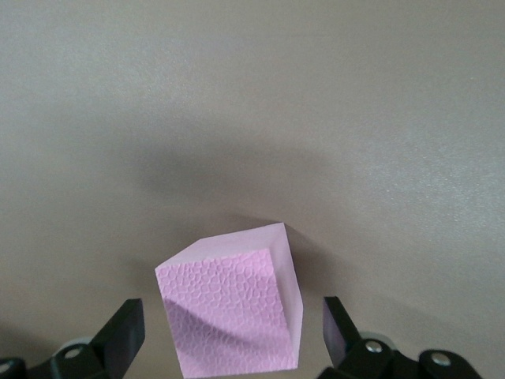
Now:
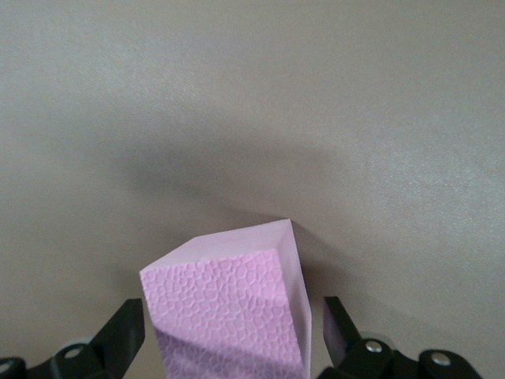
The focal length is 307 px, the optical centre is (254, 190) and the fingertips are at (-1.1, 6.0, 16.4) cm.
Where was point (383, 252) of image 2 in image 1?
[365, 251]
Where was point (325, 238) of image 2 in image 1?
[315, 238]
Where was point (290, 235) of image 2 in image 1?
[283, 236]
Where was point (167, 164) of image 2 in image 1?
[173, 170]
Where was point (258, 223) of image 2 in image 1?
[255, 226]
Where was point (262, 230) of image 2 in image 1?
[258, 232]
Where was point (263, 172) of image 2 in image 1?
[260, 180]
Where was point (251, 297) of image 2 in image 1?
[248, 289]
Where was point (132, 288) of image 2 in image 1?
[144, 282]
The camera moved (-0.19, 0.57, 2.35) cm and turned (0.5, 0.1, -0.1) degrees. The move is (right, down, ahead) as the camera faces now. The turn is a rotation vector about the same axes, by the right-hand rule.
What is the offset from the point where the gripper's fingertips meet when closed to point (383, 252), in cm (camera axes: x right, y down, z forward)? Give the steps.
In image 1: (365, 251)
Lens distortion: small
Corrected for the turn = (365, 251) rotated by (-0.5, -0.1, 0.1) degrees = (364, 254)
Parallax in x = 364 - 383 = -19 px
Pixels from centre = 364 - 254 = 110 px
Depth = (focal length * move right - pixels from centre * move ahead) / parallax = (307 * (-0.19) - 110 * 2.35) / (-19) = (-58.33 - 258.5) / (-19) = -316.83 / (-19) = 16.7 cm
Right of the camera = (x - centre x) * depth / focal length = (383 - 254) * 16.7 / 307 = 7.0 cm
Down from the camera = (y - centre y) * depth / focal length = (252 - 190) * 16.7 / 307 = 3.4 cm
From the fingertips = (right, down, depth) - fingertips = (7.0, 3.4, 16.7) - (-1.1, 6.0, 16.4) = (8.1, -2.6, 0.3) cm
If I closed now, would that point be between the fingertips? no
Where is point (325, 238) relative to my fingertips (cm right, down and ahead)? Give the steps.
In image 1: (315, 238)
Lens distortion: small
Corrected for the turn = (315, 238) rotated by (-0.5, -0.1, 0.1) degrees = (314, 241)
Parallax in x = 314 - 325 = -11 px
Pixels from centre = 314 - 254 = 60 px
Depth = (focal length * move right - pixels from centre * move ahead) / parallax = (307 * (-0.19) - 60 * 2.35) / (-11) = (-58.33 - 141) / (-11) = -199.33 / (-11) = 18.1 cm
Right of the camera = (x - centre x) * depth / focal length = (325 - 254) * 18.1 / 307 = 4.2 cm
Down from the camera = (y - centre y) * depth / focal length = (238 - 190) * 18.1 / 307 = 2.8 cm
From the fingertips = (right, down, depth) - fingertips = (4.2, 2.8, 18.1) - (-1.1, 6.0, 16.4) = (5.3, -3.2, 1.7) cm
If I closed now, would that point be between the fingertips? no
